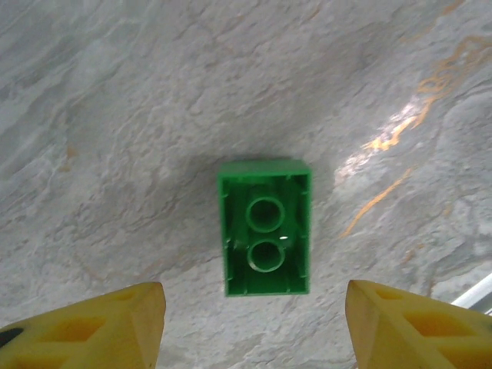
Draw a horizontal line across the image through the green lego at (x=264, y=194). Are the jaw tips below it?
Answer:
Yes
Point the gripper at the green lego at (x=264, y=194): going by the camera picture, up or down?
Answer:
Up
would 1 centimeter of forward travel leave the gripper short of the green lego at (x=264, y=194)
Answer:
Yes
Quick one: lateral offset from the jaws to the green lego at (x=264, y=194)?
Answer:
Right: 0.4 centimeters
